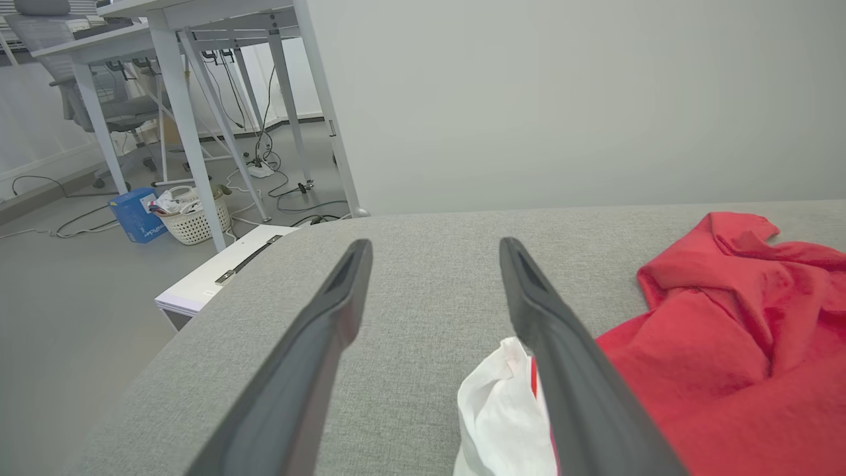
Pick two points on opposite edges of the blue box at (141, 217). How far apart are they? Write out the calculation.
Physical size ≈ 21.7 cm
Edge pixels: (128, 192), (152, 238)
Size in pixels = √((152 − 128)² + (238 − 192)²) = 52 px
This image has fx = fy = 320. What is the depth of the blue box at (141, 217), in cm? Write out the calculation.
Distance from the camera = focal length × physical size / size in pixels = 320 × 21.7 / 52 = 133.5 cm
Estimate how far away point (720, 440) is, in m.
0.155
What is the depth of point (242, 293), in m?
0.370
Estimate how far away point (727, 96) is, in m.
0.492
